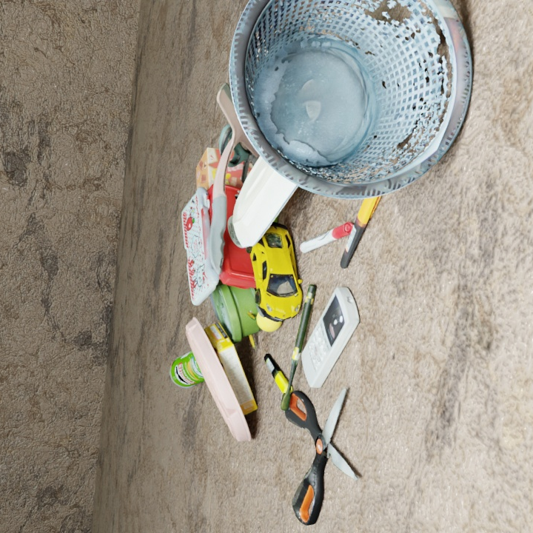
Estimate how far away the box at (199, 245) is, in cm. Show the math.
Edges: (199, 188), (216, 287)
Real span ≈ 16.5 cm
Span in the image = √((216 − 199)² + (287 − 188)²) = 100 px
Focal length ≈ 680 px
Distance = focal length × real span / span in the image = 680 × 16.5 / 100 = 112.2 cm
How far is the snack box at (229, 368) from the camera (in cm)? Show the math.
Edges: (213, 323), (254, 411)
Real span ≈ 16.3 cm
Span in the image = √((254 − 213)² + (411 − 323)²) = 97 px
Distance = focal length × real span / span in the image = 680 × 16.3 / 97 = 114.3 cm
